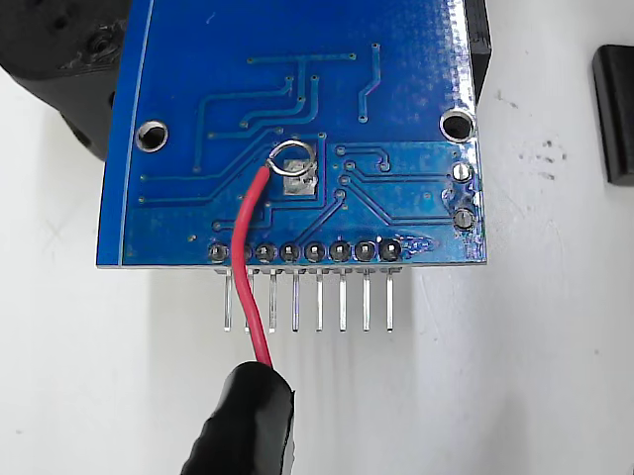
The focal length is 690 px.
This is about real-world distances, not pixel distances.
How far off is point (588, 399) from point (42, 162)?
0.213m

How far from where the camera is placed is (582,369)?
0.205m

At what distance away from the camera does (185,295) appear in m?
0.220

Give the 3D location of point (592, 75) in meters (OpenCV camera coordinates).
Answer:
(0.095, -0.061, 0.227)

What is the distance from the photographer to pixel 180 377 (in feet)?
0.703

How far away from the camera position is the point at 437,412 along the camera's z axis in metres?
0.206

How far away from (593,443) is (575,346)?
0.111 ft

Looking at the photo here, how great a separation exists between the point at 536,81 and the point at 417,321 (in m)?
0.095

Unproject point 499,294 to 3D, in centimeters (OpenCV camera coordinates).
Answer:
(5.2, 1.7, 21.3)

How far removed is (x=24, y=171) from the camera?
23.6 cm

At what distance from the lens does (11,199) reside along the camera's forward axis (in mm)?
234

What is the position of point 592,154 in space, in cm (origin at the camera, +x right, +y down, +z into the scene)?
(9.0, -3.0, 22.1)

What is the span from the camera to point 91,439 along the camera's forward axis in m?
0.211

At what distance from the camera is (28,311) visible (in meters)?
0.223

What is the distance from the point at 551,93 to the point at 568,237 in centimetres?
5.3

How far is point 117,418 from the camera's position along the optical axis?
213 mm

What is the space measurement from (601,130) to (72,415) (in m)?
0.211

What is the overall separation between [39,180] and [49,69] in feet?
0.254
